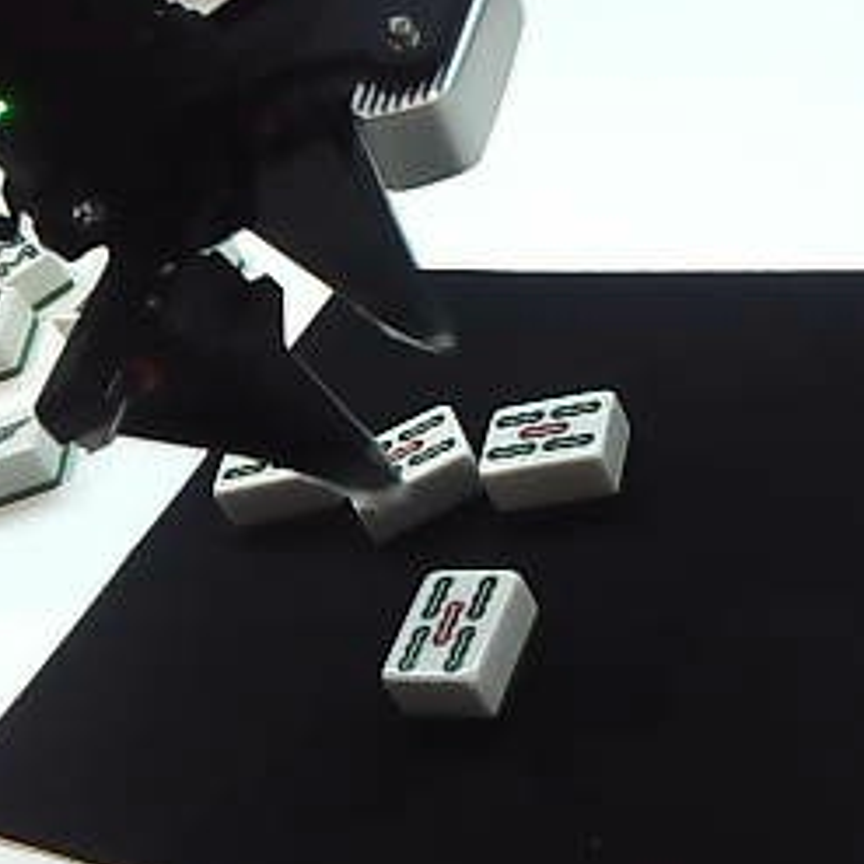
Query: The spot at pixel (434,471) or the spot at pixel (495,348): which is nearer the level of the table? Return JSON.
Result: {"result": "spot at pixel (495,348)"}
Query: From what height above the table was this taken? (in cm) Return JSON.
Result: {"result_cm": 33.7}
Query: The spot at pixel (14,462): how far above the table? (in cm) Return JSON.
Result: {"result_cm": 1.7}
